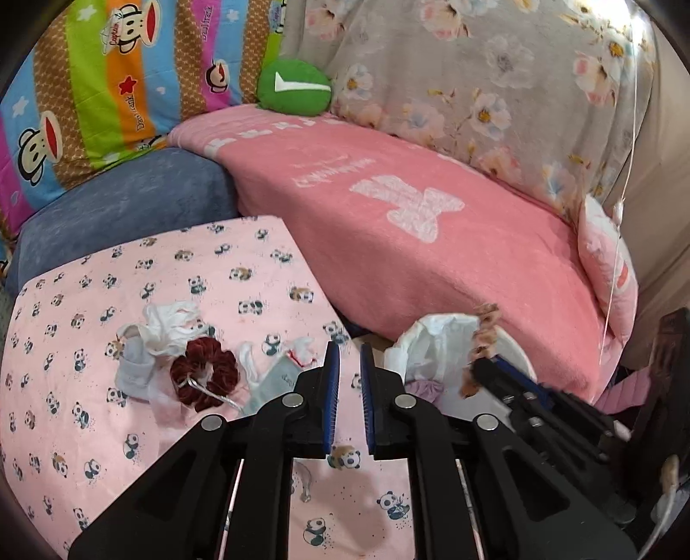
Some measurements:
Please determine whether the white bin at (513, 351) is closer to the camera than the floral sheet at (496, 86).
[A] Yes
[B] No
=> A
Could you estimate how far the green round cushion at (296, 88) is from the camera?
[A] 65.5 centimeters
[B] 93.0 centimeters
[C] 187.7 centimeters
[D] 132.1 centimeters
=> B
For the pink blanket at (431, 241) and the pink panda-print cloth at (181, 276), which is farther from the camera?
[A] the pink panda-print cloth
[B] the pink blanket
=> B
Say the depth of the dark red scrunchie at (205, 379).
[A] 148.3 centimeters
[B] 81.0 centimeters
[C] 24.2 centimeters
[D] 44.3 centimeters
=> C
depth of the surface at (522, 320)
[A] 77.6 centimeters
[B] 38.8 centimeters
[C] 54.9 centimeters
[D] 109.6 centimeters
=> B
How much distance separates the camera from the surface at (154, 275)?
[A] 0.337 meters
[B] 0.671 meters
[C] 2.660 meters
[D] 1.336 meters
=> A
